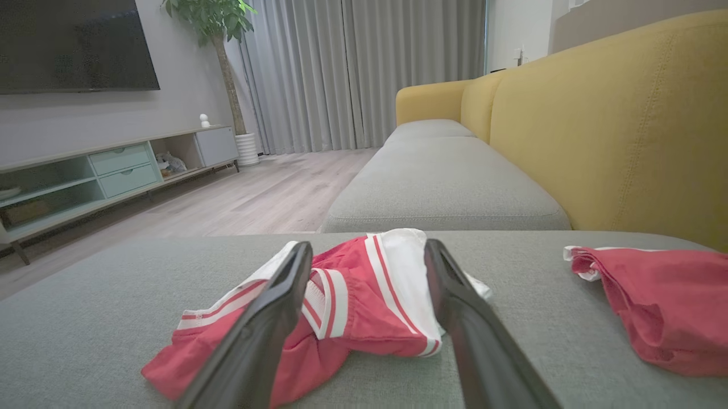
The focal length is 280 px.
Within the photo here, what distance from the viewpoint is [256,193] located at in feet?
7.04

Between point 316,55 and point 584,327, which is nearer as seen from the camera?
point 584,327

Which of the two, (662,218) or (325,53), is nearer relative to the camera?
(662,218)

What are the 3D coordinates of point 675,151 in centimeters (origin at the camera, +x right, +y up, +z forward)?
(49.8, 12.1, 42.3)

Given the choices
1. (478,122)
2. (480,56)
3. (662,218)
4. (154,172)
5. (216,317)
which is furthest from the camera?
(480,56)

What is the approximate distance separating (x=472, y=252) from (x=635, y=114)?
1.262 ft

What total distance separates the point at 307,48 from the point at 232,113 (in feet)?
3.98

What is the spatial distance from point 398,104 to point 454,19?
49.96 inches

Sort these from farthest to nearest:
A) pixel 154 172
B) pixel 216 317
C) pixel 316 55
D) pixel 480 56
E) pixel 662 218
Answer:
pixel 316 55 → pixel 480 56 → pixel 154 172 → pixel 662 218 → pixel 216 317

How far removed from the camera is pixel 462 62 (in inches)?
122.78

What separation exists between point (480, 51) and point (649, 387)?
3.69m

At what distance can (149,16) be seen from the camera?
2327 millimetres

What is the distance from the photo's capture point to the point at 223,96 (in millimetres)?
3227

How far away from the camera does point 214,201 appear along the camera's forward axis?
208.2 centimetres

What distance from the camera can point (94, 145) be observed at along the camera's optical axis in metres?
1.97

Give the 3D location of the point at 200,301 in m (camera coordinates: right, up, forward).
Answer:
(-0.190, -0.086, 0.322)

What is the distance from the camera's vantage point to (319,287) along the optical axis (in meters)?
0.21

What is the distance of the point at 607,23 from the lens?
0.96 m

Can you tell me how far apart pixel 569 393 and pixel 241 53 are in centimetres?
438.3

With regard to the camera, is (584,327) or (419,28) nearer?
(584,327)

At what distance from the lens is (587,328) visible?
0.23 metres

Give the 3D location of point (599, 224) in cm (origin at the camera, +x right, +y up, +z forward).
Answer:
(46.1, 0.6, 53.6)

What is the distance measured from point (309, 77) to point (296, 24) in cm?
59.6
